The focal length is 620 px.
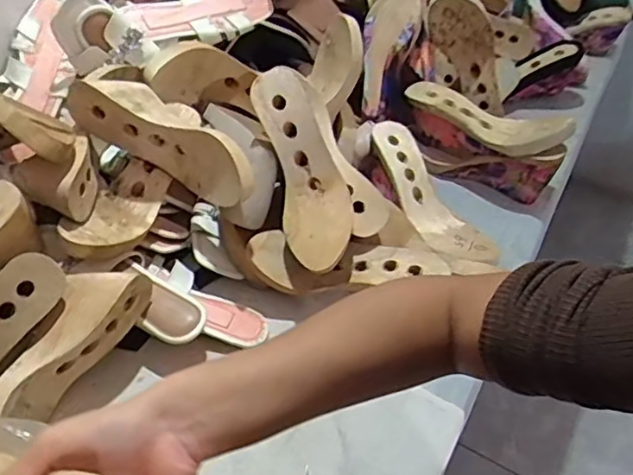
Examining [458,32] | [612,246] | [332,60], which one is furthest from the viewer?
[612,246]

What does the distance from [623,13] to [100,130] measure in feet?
3.243

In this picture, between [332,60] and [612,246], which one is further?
[612,246]

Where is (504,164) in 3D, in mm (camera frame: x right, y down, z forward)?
(260, -101, 853)

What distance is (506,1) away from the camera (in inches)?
44.51

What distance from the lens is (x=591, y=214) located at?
5.771ft

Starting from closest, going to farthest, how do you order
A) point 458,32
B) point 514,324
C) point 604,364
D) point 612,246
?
1. point 604,364
2. point 514,324
3. point 458,32
4. point 612,246

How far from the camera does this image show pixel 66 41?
2.466 feet

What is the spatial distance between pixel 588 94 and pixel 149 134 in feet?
2.496

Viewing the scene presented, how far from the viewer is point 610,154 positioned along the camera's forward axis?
1.570 m

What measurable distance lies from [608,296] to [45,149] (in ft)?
1.743

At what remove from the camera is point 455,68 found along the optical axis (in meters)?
0.955

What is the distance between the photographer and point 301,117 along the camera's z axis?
0.687 meters

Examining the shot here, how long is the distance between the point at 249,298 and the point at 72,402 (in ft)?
0.724

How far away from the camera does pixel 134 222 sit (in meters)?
0.702

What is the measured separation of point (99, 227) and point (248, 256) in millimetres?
168

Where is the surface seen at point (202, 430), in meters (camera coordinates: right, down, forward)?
(-0.064, 0.108, 0.347)

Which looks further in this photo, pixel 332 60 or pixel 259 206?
pixel 332 60

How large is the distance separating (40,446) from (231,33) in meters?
0.675

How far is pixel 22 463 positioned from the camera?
320 mm

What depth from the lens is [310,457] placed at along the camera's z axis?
608 mm

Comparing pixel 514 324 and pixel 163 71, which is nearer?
pixel 514 324

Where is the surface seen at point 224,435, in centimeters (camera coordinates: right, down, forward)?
(-5.3, 11.3, 35.2)
